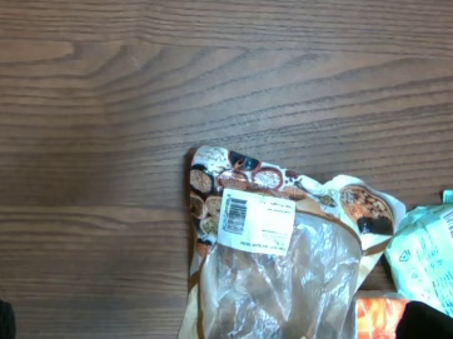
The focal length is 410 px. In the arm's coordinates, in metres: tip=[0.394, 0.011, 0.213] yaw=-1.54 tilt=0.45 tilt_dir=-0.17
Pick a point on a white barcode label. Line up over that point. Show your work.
White barcode label: at (257, 217)
Going straight down, the gripper lands at: (173, 214)
Gap right in the image ≈ 0.054 m
Gap up in the image ≈ 0.004 m
Image right, in the arm's axes = (cos(yaw), sin(yaw)) = (cos(-1.54), sin(-1.54)) = (0.031, -1.000)
Image up, in the arm's axes = (-sin(yaw), cos(yaw)) = (1.000, 0.031)
Move = gap right * image right + gap up * image up = 0.054 * (0.031, -1.000) + 0.004 * (1.000, 0.031) = (0.006, -0.054) m
Goal = tip + move = (0.394, 0.011) + (0.006, -0.054) = (0.400, -0.043) m
Length of the move = sqrt(0.006^2 + (-0.054)^2) = 0.054 m
Lined up before the move (within 0.02 m)? 0.054 >= 0.02, so no
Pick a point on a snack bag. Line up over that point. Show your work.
Snack bag: at (290, 230)
Going straight down, the gripper lands at: (173, 214)
Gap right in the image ≈ 0.077 m
Gap up in the image ≈ -0.005 m
Image right, in the arm's axes = (cos(yaw), sin(yaw)) = (cos(-1.54), sin(-1.54)) = (0.031, -1.000)
Image up, in the arm's axes = (-sin(yaw), cos(yaw)) = (1.000, 0.031)
Move = gap right * image right + gap up * image up = 0.077 * (0.031, -1.000) + (-0.005) * (1.000, 0.031) = (-0.003, -0.077) m
Goal = tip + move = (0.394, 0.011) + (-0.003, -0.077) = (0.391, -0.066) m
Length of the move = sqrt((-0.003)^2 + (-0.077)^2) = 0.077 m
Lined up before the move (within 0.02 m)? 0.077 >= 0.02, so no
